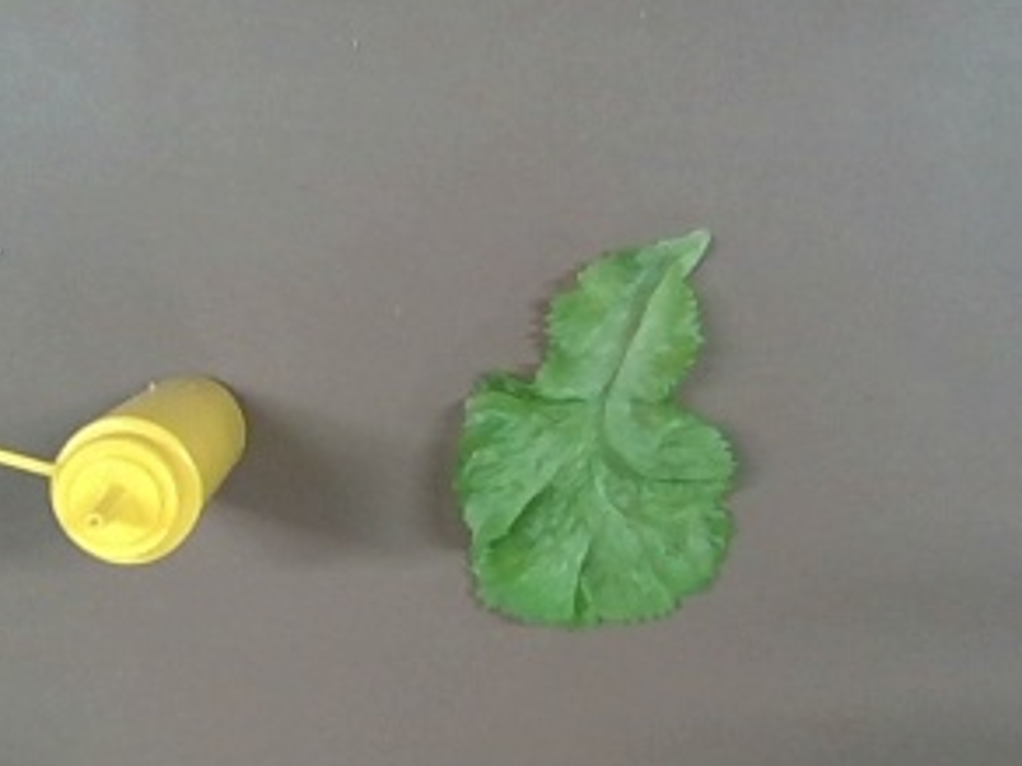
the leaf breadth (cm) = 10.0
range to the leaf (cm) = 55.4
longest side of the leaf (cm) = 14.1
